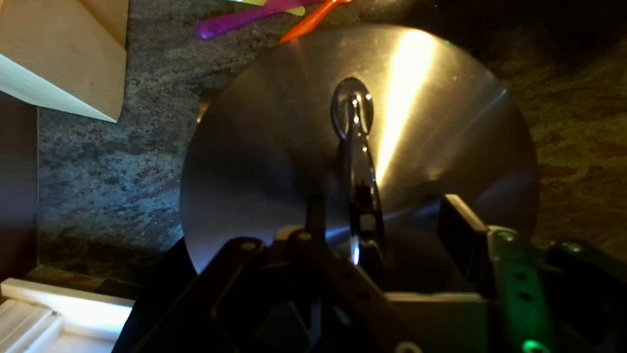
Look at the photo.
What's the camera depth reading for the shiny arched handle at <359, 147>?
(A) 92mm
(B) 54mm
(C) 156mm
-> (C)
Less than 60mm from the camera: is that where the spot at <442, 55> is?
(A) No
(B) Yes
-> (A)
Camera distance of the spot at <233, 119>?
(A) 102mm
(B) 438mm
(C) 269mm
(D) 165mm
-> (D)
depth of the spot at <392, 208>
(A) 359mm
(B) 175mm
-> (B)
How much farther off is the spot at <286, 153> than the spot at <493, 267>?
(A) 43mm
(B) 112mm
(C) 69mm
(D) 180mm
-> (C)
